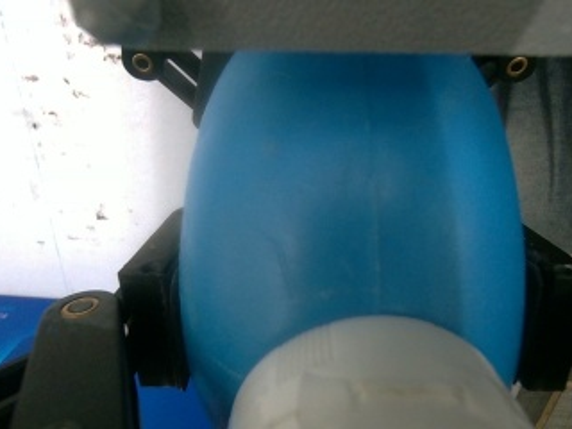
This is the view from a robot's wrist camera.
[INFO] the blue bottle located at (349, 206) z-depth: 6 centimeters
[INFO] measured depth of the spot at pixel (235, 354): 6 centimeters
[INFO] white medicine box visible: 0
